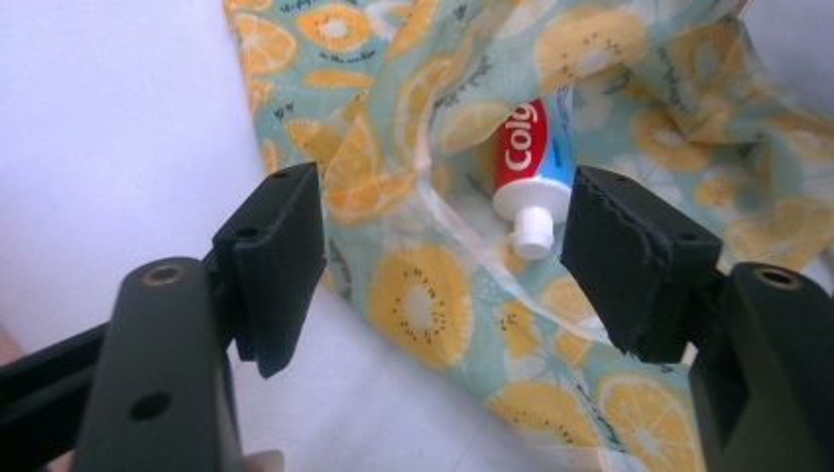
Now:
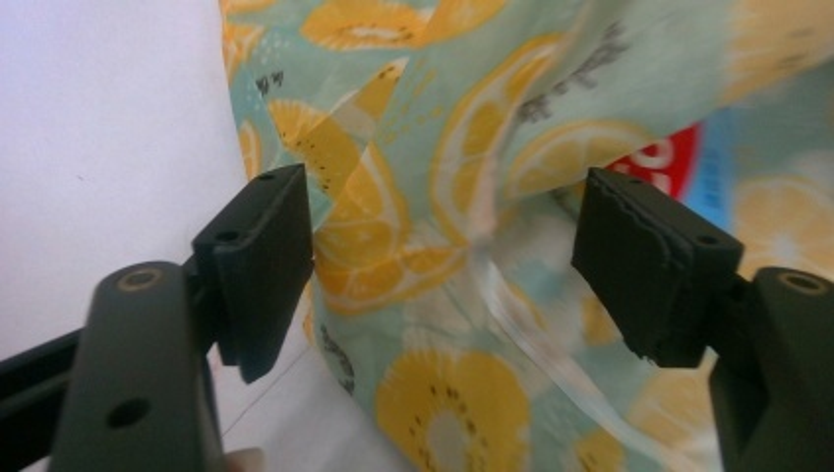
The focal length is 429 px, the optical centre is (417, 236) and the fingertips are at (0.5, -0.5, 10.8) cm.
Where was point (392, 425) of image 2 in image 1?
[379, 316]
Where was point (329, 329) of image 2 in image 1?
[335, 240]
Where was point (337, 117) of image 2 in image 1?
[331, 125]
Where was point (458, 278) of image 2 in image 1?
[413, 195]
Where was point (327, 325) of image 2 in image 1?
[333, 238]
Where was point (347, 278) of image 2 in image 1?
[346, 195]
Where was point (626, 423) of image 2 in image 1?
[535, 302]
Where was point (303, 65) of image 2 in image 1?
[306, 98]
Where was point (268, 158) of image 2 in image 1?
[285, 158]
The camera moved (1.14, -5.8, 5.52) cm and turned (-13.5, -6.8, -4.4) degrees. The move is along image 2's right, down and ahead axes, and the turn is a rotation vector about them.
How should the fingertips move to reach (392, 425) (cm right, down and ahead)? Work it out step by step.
Match in image 1: (379, 316)
Lens distortion: small
Corrected for the turn = (379, 316) rotated by (13.5, 6.8, 4.4) degrees = (428, 213)
Parallax in y = 213 - 425 = -212 px
Pixels from centre = 213 - 236 = -23 px
Depth = (focal length * move down - pixels from centre * move ahead) / parallax = (429 * (-5.8) - (-23) * 5.52) / (-212) = (-2488.2 - (-126.96)) / (-212) = -2361.24 / (-212) = 11.1 cm
Right of the camera = (x - centre x) * depth / focal length = (392 - 417) * 11.1 / 429 = -0.6 cm
Down from the camera = (y - centre y) * depth / focal length = (425 - 236) * 11.1 / 429 = 4.9 cm
From the fingertips = (right, down, depth) - fingertips = (-0.6, 4.9, 11.1) - (0.5, -0.5, 10.8) = (-1.1, 5.4, 0.3) cm
If I closed now, would that point be between the fingertips? no
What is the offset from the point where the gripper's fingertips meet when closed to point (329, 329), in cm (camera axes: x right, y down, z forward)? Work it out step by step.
Match in image 1: (335, 240)
Lens distortion: small
Corrected for the turn = (335, 240) rotated by (13.5, 6.8, 4.4) degrees = (389, 133)
Parallax in y = 133 - 329 = -196 px
Pixels from centre = 133 - 236 = -103 px
Depth = (focal length * move down - pixels from centre * move ahead) / parallax = (429 * (-5.8) - (-103) * 5.52) / (-196) = (-2488.2 - (-568.56)) / (-196) = -1919.64 / (-196) = 9.8 cm
Right of the camera = (x - centre x) * depth / focal length = (329 - 417) * 9.8 / 429 = -2.0 cm
Down from the camera = (y - centre y) * depth / focal length = (329 - 236) * 9.8 / 429 = 2.1 cm
From the fingertips = (right, down, depth) - fingertips = (-2.0, 2.1, 9.8) - (0.5, -0.5, 10.8) = (-2.5, 2.6, -1.0) cm
If I closed now, would that point be between the fingertips? no
